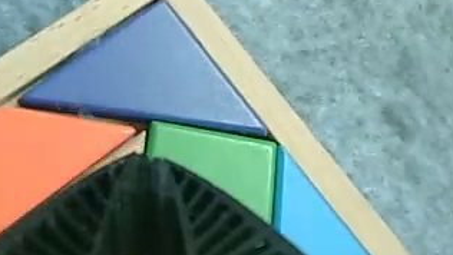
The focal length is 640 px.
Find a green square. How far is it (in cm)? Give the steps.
Pixel: (210, 161)
Opposite edges: (166, 123), (276, 185)
Apparent size = √((276 − 166)² + (185 − 123)²) = 126 px
Real size ≈ 3.3 cm
Distance from the camera = focal length × real size / apparent size = 640 × 3.3 / 126 = 16.8 cm
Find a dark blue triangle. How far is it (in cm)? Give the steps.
Pixel: (145, 73)
Opposite edges: (143, 120), (157, 1)
Apparent size = √((157 − 143)² + (120 − 1)²) = 120 px
Real size ≈ 3.4 cm
Distance from the camera = focal length × real size / apparent size = 640 × 3.4 / 120 = 18.1 cm
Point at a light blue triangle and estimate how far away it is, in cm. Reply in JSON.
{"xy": [318, 225], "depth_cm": 17.0}
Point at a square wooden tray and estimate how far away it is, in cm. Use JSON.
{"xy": [189, 0], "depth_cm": 18.0}
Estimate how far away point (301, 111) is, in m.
0.19
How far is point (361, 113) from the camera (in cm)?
19.4
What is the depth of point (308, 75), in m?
0.19
